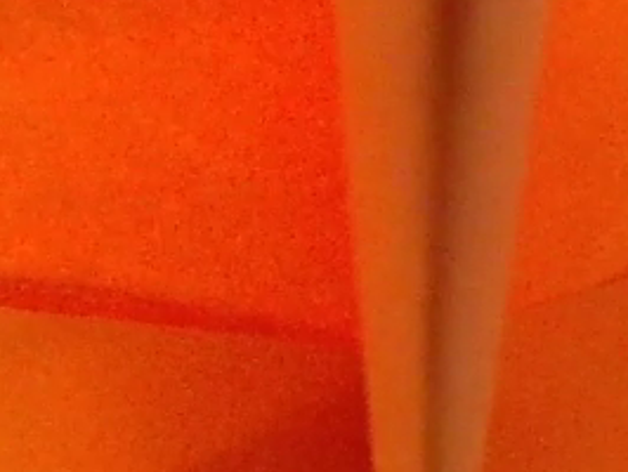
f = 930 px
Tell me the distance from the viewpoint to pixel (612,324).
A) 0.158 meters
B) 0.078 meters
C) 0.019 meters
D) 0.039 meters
B

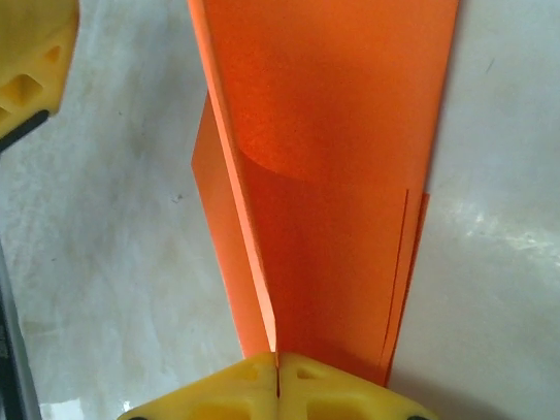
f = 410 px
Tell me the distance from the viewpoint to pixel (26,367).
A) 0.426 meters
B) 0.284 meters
B

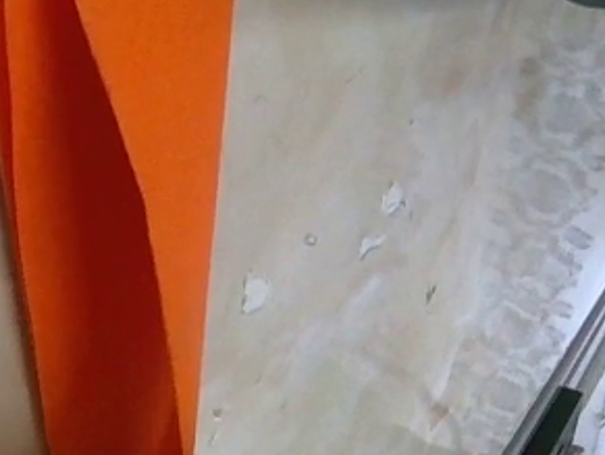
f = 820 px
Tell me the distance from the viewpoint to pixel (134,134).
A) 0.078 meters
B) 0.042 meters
A

